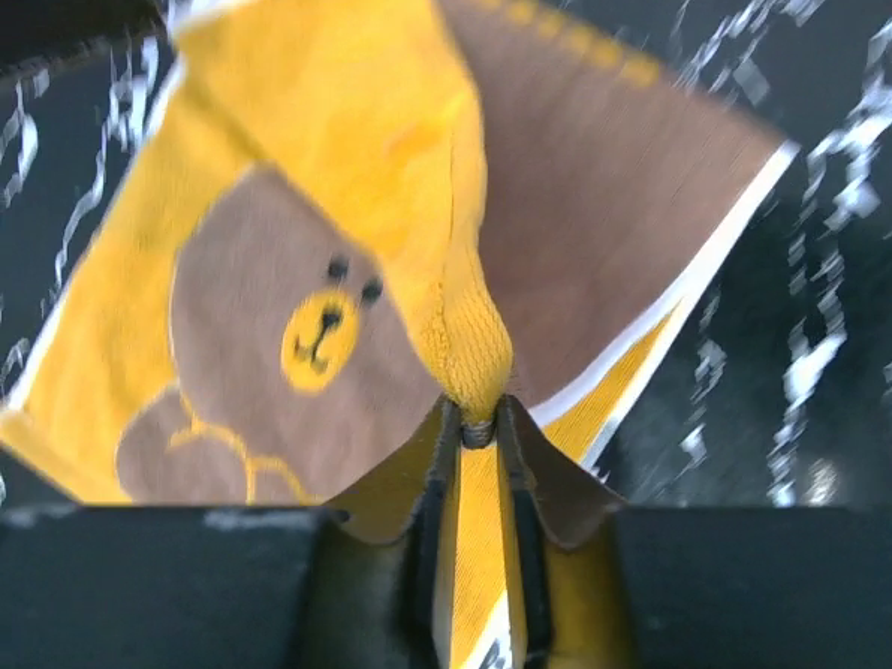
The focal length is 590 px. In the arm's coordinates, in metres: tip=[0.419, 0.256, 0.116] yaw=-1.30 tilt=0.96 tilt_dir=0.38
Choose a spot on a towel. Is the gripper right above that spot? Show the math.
Towel: at (300, 237)
Where the gripper would land: (477, 409)
Error right in the picture ≈ -0.096 m
Error up in the picture ≈ 0.070 m
Picture right, in the arm's axes = (cos(yaw), sin(yaw)) = (cos(-1.30), sin(-1.30)) = (0.267, -0.964)
Picture up, in the arm's axes = (-sin(yaw), cos(yaw)) = (0.964, 0.267)
Move = error right × picture right + error up × picture up = -0.096 × (0.267, -0.964) + 0.070 × (0.964, 0.267) = (0.042, 0.111) m
New position = tip + move = (0.419, 0.256) + (0.042, 0.111) = (0.461, 0.367) m
Length of the move = √(0.042² + 0.111²) = 0.119 m
Lined up (within 0.02 m)? 0.119 ≥ 0.02, so no
